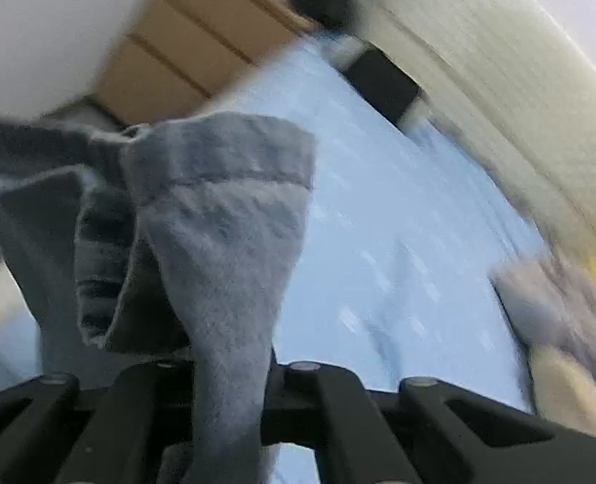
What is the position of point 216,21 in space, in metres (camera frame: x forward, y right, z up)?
(1.212, -0.191, 0.538)

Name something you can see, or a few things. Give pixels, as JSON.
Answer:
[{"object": "trouser leg", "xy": [216, 225]}]

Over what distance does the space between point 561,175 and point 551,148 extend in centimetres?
9.3

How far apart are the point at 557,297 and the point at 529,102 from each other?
0.592m

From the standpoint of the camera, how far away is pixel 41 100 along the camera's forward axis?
1107 mm

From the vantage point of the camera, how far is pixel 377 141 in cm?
111.9

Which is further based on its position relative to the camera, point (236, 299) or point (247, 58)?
point (247, 58)

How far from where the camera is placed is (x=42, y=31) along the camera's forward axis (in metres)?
0.890

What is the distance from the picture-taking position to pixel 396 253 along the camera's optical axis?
33.60 inches

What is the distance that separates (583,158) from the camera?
1.451 metres

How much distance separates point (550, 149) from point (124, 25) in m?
1.254

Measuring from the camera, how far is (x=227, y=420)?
0.096m

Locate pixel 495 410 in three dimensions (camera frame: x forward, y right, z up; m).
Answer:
(0.088, 0.036, -0.030)

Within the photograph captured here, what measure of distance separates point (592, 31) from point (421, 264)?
1.057m

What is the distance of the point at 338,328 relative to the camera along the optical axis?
634 mm

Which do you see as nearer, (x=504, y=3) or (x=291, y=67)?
(x=291, y=67)

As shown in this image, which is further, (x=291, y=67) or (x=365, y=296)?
(x=291, y=67)

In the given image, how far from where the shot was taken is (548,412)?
0.796 metres
